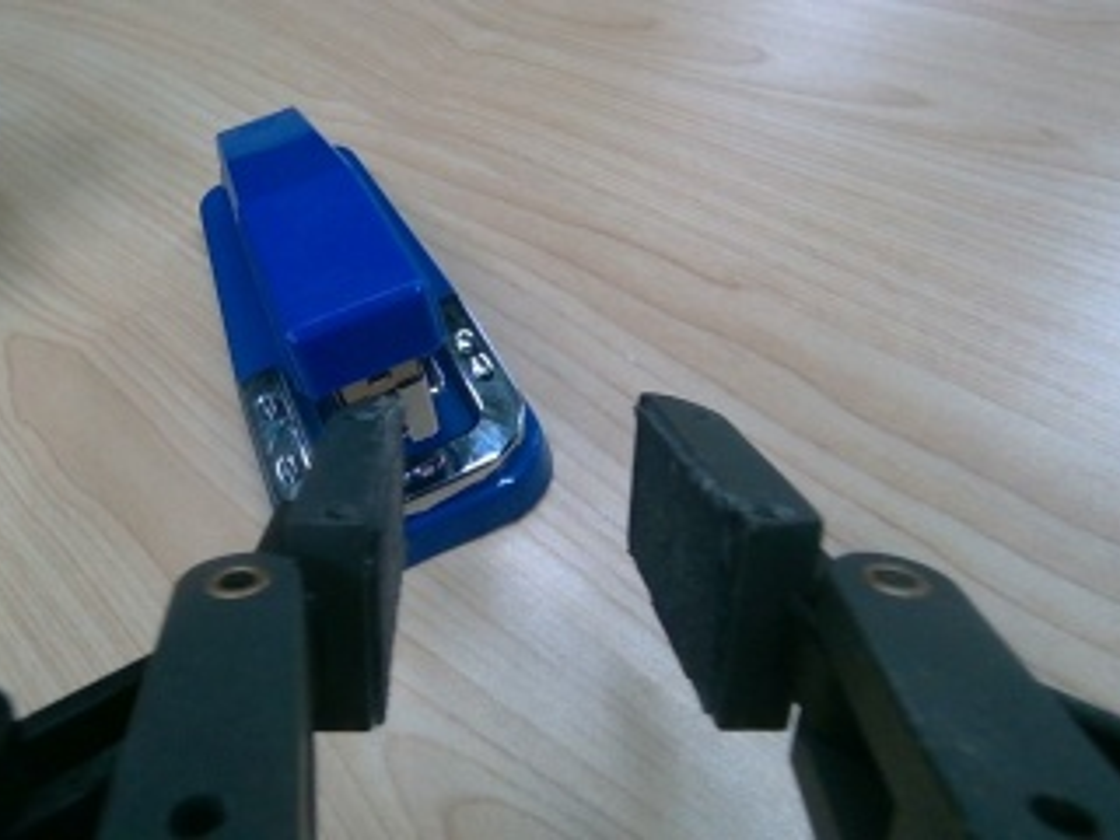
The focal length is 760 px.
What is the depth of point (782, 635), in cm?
7.3
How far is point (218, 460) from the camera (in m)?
0.18
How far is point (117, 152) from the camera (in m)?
0.26
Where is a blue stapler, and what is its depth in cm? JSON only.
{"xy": [351, 327], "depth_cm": 11.4}
